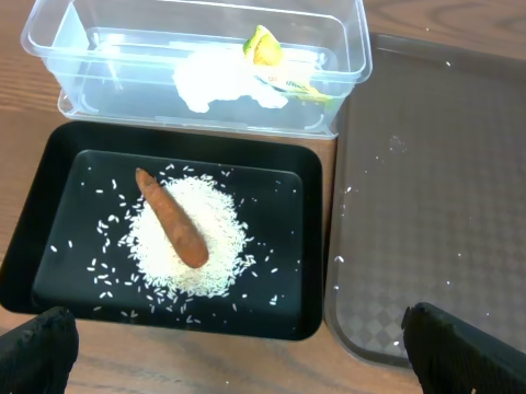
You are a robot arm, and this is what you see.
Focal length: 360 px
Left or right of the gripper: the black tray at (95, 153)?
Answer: left
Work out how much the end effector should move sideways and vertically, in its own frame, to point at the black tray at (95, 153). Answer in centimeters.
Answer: left: 15.5, down: 5.5
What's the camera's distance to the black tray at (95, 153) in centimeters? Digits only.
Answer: 38.6
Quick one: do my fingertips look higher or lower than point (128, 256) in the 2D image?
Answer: lower
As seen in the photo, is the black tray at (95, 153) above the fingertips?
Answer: yes
